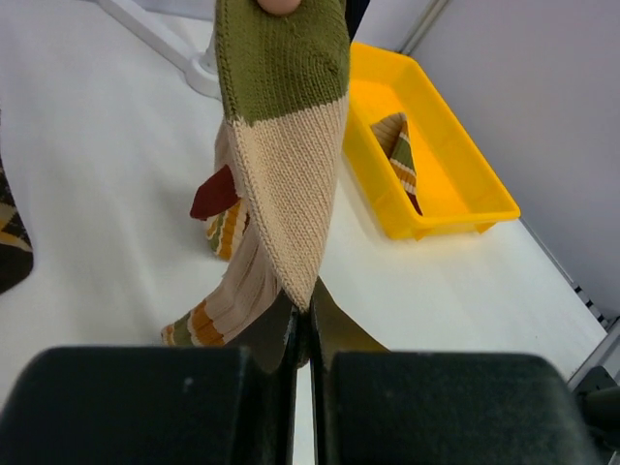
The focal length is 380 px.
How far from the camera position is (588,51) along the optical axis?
25.90 inches

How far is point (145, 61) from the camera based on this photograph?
18.72 inches

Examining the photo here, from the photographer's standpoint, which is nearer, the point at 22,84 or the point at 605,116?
the point at 22,84

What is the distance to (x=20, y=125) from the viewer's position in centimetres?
35.2

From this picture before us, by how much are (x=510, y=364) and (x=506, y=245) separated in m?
0.669

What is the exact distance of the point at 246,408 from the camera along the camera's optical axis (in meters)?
0.036

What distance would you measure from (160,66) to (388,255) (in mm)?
379

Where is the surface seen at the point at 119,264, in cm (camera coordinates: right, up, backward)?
(-16.3, -2.6, -32.3)

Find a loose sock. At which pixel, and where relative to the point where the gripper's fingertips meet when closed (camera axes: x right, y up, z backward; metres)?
(399,156), offset (0.127, 0.127, -0.382)

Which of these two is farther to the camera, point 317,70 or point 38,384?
point 317,70

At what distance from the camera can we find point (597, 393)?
1.534ft

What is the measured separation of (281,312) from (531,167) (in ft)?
2.681

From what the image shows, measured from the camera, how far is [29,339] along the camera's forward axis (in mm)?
266

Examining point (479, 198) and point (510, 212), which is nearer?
point (510, 212)

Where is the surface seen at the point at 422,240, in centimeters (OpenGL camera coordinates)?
(15.6, -0.9, -53.1)

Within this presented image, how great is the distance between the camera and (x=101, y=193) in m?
0.351

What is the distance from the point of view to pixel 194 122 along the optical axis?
0.456 m

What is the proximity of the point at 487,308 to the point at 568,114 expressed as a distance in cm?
44.1
